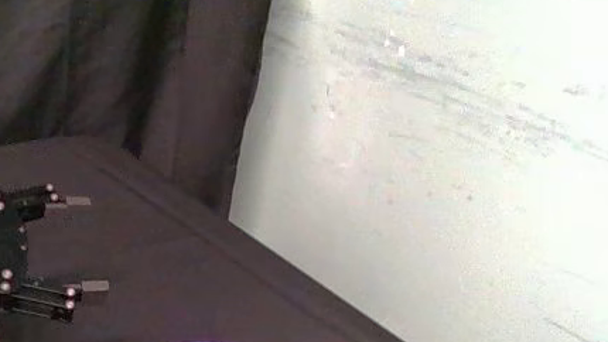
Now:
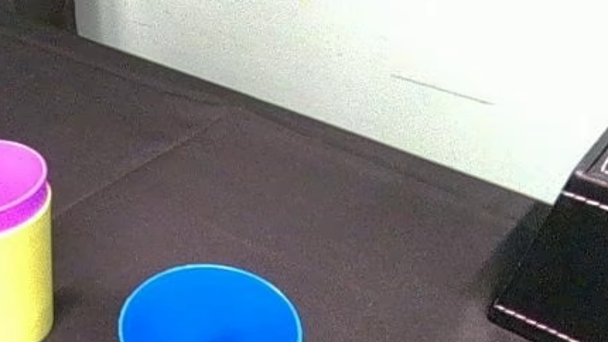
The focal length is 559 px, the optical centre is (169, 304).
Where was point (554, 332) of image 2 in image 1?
out of view
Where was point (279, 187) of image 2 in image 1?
out of view
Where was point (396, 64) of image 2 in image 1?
[551, 308]
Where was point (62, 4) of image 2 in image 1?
[221, 174]
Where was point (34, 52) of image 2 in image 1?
[198, 244]
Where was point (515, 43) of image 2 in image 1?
out of view
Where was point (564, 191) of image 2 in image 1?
out of view
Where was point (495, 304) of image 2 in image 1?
out of view
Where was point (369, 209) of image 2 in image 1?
out of view
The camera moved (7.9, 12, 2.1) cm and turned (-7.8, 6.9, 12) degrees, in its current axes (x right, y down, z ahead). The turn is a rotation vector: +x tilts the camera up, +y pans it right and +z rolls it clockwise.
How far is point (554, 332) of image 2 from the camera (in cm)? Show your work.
Match in image 1: out of view, so can't triangulate
Depth by eye ≈ 29.1 cm
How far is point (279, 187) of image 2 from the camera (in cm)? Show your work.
Match in image 1: out of view, so can't triangulate
Depth by eye ≈ 41.0 cm
